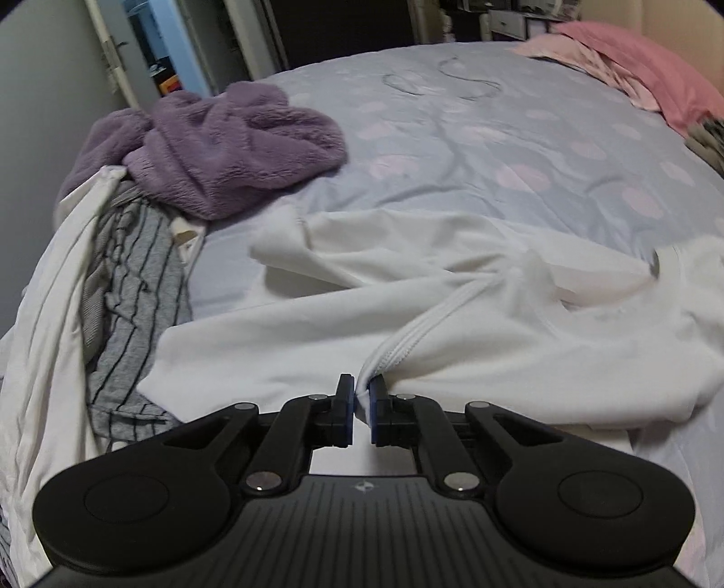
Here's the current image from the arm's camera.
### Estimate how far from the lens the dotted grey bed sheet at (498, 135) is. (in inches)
18.2

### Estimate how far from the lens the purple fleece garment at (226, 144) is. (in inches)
15.0

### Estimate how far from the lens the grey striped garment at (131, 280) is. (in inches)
12.4

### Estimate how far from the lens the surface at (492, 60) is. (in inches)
32.9

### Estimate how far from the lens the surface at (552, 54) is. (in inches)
31.1

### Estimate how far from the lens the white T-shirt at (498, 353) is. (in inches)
6.5

